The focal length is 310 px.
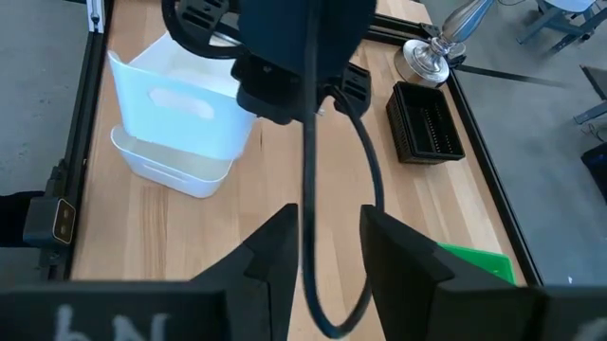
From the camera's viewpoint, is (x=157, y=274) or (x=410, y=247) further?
(x=157, y=274)

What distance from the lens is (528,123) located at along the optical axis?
2392 mm

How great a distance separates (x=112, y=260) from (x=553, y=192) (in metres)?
2.633

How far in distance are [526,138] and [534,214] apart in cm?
66.6

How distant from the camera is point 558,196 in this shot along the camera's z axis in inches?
82.62

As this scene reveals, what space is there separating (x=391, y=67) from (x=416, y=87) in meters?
0.136

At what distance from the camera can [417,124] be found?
0.619 m

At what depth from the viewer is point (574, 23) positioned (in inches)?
120.11

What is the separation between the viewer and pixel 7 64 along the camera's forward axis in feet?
3.834

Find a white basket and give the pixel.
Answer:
(175, 90)

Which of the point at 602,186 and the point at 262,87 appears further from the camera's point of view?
the point at 602,186

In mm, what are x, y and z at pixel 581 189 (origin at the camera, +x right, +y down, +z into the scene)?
(2065, 135, 2229)

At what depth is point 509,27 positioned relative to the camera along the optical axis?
10.128ft

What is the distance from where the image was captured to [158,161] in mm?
409

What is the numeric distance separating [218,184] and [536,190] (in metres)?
2.369

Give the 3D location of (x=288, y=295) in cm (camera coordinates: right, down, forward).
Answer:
(-0.4, 3.4, 8.3)

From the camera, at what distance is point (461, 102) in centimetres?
71.3

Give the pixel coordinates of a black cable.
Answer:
(308, 189)

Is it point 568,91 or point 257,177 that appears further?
point 568,91
